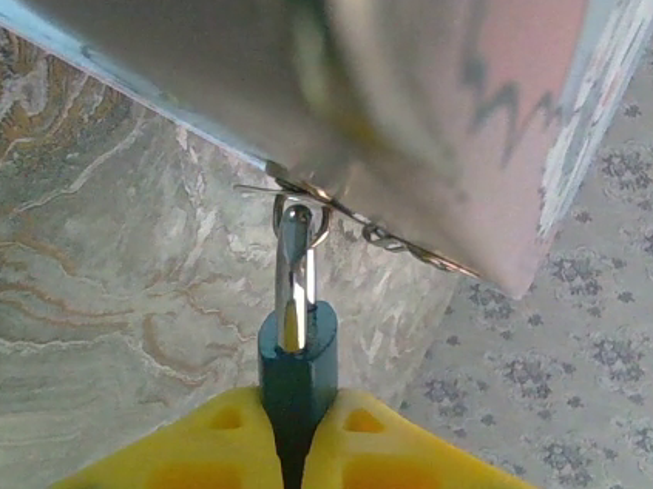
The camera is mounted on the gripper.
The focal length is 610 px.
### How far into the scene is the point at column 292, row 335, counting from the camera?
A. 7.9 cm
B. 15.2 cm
A.

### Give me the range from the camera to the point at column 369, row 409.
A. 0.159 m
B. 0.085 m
B.

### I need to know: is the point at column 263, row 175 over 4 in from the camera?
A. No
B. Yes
B.

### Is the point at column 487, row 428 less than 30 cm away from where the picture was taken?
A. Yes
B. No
B.

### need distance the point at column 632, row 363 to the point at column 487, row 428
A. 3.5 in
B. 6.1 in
B.

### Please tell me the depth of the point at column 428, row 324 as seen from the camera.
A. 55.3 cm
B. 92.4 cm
A.

